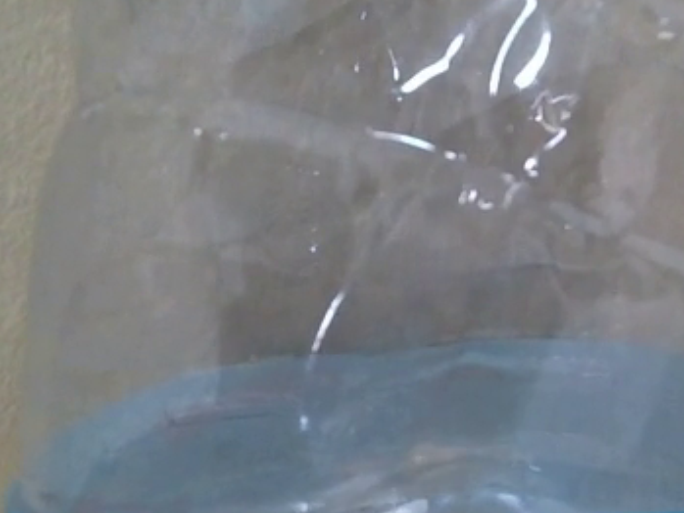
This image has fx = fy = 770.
In this picture, how far from the camera is point column 265, row 44? Answer: 0.089 m.
How far from the camera would you say point column 445, row 141 is? Answer: 0.092 m.
From this vantage point, how far off is point column 214, row 149? Answer: 0.091 m.
Taking depth into account, what's the distance between point column 265, row 44 and point column 583, row 277? Answer: 0.048 m.
